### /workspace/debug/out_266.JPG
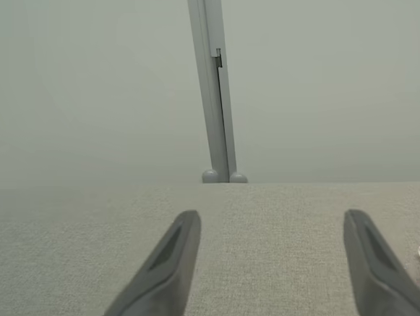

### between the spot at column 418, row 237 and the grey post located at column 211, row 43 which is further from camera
The grey post located at column 211, row 43.

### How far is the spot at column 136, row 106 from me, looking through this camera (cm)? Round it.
81 centimetres.

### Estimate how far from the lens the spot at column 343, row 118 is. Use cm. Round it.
70 centimetres.

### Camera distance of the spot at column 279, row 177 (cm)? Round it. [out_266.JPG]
79 centimetres.

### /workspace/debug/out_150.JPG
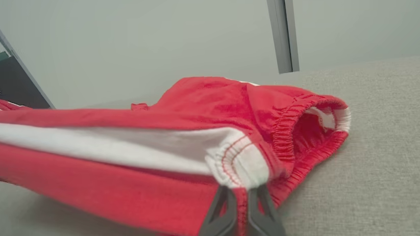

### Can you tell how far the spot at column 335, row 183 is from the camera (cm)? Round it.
17 centimetres.

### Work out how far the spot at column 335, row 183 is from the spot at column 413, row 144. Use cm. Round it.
7 centimetres.

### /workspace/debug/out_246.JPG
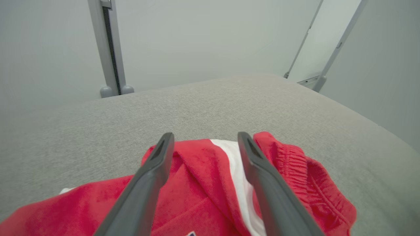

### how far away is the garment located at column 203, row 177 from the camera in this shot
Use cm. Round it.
12 centimetres.

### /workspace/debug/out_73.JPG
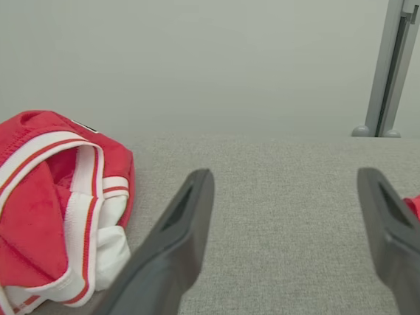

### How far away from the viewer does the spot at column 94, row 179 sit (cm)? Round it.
31 centimetres.

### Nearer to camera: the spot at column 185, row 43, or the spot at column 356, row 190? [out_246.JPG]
The spot at column 356, row 190.

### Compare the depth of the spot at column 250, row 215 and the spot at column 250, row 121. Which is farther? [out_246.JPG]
The spot at column 250, row 121.

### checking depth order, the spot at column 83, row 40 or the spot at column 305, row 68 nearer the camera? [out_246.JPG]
The spot at column 83, row 40.

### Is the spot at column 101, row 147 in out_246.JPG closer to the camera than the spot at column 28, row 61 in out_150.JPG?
Yes.

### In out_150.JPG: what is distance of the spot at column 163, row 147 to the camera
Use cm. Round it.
12 centimetres.

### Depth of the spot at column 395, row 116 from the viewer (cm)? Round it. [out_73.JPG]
73 centimetres.

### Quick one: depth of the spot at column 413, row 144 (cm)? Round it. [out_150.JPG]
18 centimetres.

